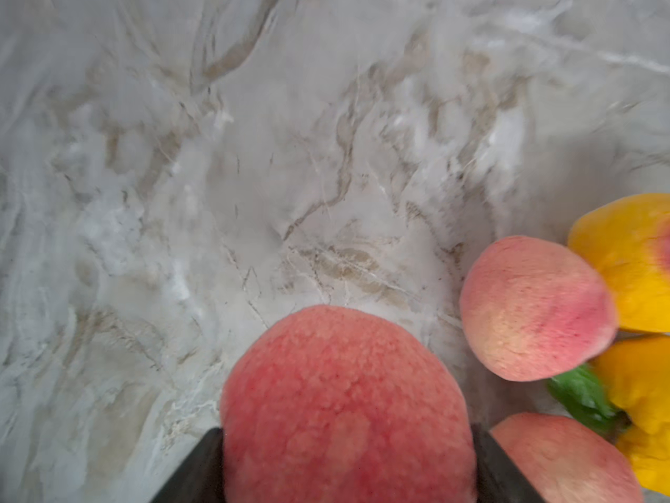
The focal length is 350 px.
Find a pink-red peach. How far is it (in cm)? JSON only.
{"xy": [351, 459], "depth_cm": 7.5}
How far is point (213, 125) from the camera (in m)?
0.22
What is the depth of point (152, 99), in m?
0.22
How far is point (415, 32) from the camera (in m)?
0.23
